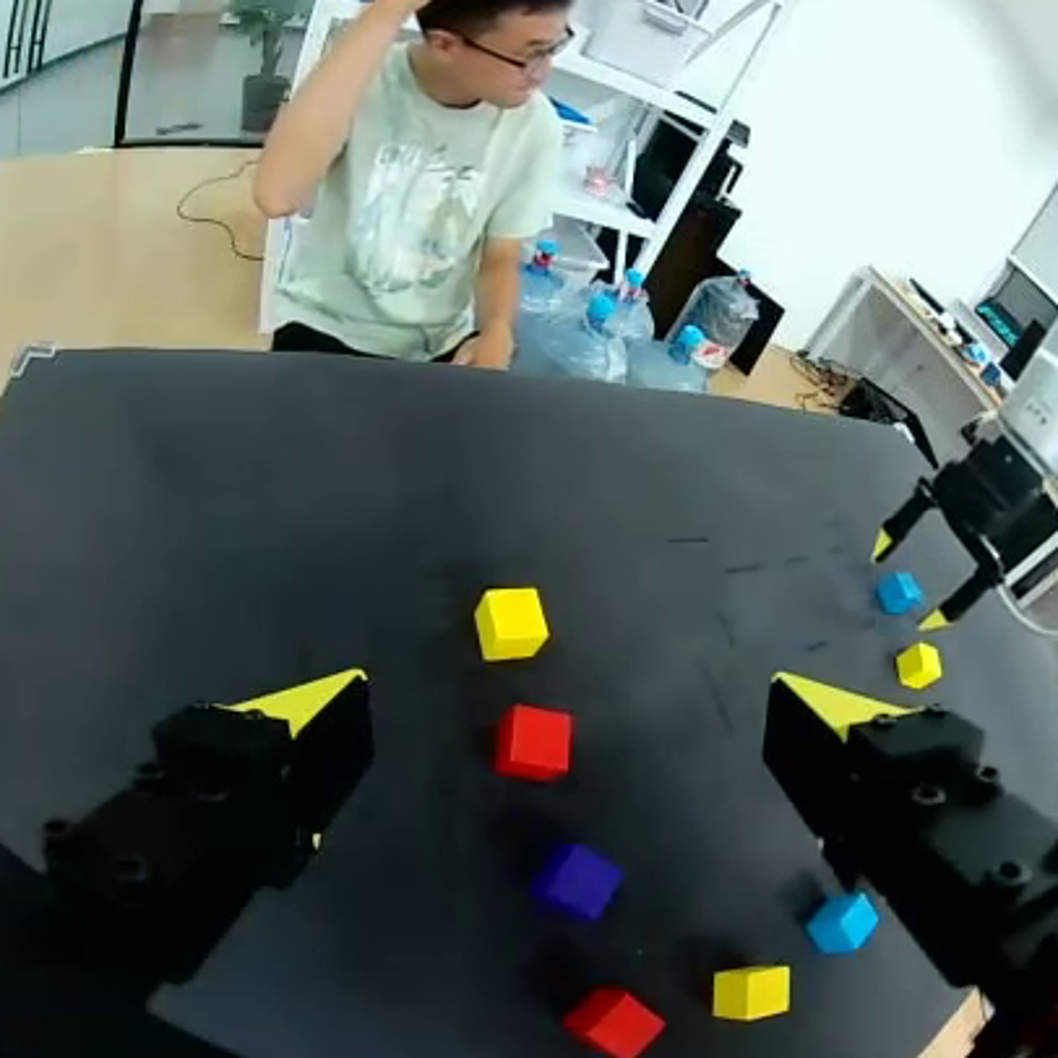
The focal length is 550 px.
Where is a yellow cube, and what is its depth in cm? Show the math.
Location: (509, 618)
Edge pixels: (478, 626), (543, 620)
Size in the image = √((543 - 478)² + (626 - 620)²) = 65 px
Physical size ≈ 3.5 cm
Distance = focal length · physical size / size in the image = 550 · 3.5 / 65 = 29.6 cm
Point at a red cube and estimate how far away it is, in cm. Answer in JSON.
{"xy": [532, 741], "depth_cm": 24.5}
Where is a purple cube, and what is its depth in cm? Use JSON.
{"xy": [579, 879], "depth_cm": 20.2}
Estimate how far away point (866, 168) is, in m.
2.105
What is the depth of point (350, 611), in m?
0.280
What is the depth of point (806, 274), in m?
2.571
